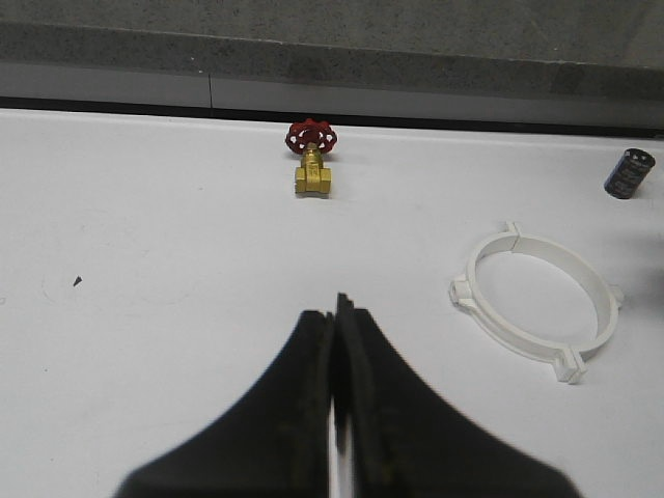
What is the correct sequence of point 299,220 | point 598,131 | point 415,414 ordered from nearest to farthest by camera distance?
point 415,414 < point 299,220 < point 598,131

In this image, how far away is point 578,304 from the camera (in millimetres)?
437

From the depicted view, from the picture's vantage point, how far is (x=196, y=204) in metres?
0.472

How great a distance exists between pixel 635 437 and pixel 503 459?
36.8 cm

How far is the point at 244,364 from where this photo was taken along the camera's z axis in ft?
1.197

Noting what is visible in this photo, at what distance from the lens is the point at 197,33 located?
19.63 inches

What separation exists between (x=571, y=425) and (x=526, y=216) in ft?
0.702

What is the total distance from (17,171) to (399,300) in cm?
37.1

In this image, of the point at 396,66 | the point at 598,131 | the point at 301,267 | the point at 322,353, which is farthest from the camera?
the point at 598,131

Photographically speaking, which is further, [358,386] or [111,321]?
[111,321]

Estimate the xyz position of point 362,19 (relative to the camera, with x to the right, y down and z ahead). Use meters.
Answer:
(0.033, -0.227, 0.562)

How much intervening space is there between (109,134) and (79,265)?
0.579 feet

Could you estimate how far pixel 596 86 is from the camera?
560mm

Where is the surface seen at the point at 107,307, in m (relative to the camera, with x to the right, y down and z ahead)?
(-0.170, 0.061, 0.386)

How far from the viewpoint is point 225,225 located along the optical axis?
1.504 ft

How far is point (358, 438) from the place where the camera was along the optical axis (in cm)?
7.4

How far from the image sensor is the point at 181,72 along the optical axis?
1.731ft

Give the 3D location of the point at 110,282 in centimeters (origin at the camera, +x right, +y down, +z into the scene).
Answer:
(-17.5, 4.5, 40.2)

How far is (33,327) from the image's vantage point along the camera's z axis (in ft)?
1.207

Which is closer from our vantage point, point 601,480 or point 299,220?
point 601,480

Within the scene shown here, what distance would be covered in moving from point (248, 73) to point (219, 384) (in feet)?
1.060

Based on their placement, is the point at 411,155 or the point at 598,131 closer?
the point at 411,155

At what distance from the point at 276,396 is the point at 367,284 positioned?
0.349 m
